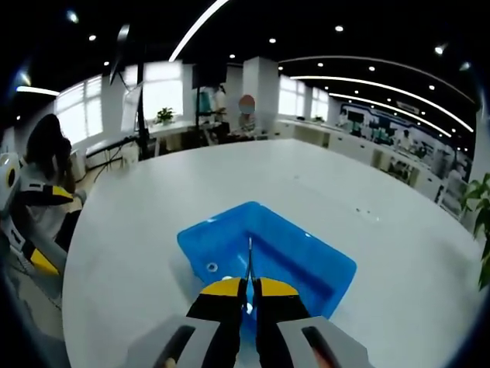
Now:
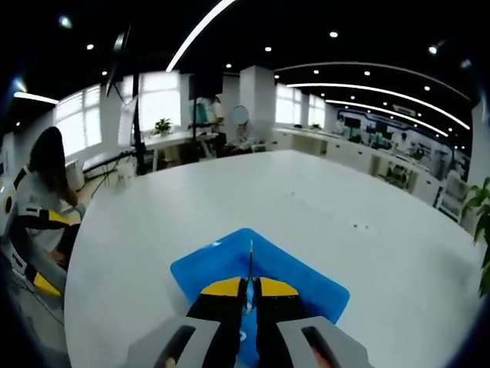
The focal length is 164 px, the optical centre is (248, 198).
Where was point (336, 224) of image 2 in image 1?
[338, 207]
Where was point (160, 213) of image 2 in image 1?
[164, 192]
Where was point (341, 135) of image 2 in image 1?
[344, 128]
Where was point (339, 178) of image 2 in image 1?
[342, 166]
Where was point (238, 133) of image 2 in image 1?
[240, 123]
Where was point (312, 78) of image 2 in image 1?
[315, 71]
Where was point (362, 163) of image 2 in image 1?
[364, 156]
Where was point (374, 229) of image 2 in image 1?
[375, 214]
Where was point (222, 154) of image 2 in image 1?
[225, 140]
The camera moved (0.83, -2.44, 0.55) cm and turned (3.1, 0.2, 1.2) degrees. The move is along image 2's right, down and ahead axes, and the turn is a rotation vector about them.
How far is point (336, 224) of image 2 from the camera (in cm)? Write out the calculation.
Match in image 1: (338, 207)
Lens distortion: too large to triangulate
Estimated depth ~ 32.6 cm
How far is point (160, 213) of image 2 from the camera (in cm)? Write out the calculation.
Match in image 1: (164, 192)
Lens distortion: too large to triangulate
Estimated depth ~ 35.1 cm
